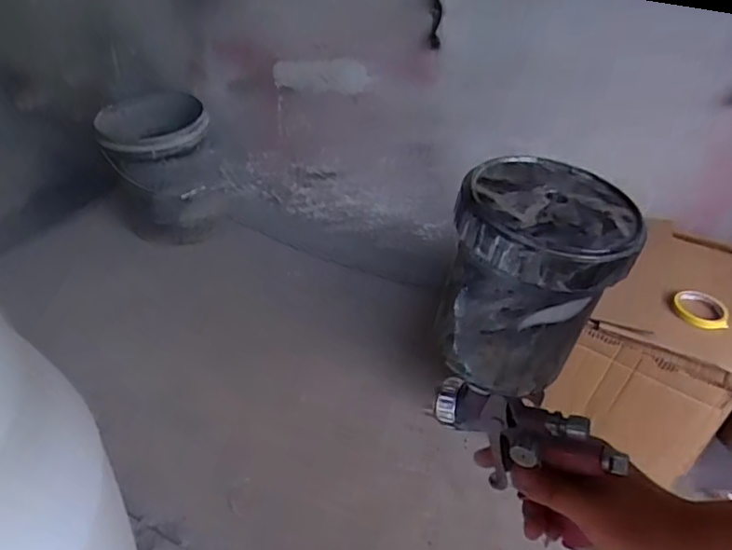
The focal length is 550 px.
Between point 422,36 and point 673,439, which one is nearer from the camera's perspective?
point 673,439

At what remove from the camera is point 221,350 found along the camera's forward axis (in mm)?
2048

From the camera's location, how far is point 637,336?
3.311ft

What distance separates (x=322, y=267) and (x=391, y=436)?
67.4cm

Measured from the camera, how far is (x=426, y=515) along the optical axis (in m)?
1.083

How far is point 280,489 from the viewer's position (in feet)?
3.725

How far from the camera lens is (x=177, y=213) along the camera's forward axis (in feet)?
5.542

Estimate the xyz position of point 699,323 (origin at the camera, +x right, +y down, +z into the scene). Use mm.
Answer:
(623, 91, 1036)

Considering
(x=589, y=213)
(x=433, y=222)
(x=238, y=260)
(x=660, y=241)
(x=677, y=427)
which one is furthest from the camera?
(x=238, y=260)

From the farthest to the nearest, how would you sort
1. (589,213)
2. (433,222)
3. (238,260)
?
(238,260) → (433,222) → (589,213)

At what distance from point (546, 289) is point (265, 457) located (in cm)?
99.3

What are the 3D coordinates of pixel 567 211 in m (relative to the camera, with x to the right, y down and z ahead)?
(0.103, -0.033, 0.283)

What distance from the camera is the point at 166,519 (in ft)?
3.570

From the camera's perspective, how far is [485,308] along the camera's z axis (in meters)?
0.304

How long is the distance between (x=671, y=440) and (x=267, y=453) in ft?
2.657

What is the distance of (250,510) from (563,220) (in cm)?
103.8

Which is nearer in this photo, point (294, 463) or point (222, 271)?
point (294, 463)

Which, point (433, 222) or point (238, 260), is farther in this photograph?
point (238, 260)

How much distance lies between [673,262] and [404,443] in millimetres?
705

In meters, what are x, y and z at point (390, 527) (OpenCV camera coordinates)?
(0.048, 0.487, 1.073)

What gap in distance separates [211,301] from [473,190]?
1.831 metres

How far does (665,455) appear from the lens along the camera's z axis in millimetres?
1109

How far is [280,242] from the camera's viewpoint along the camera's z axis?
1.817m
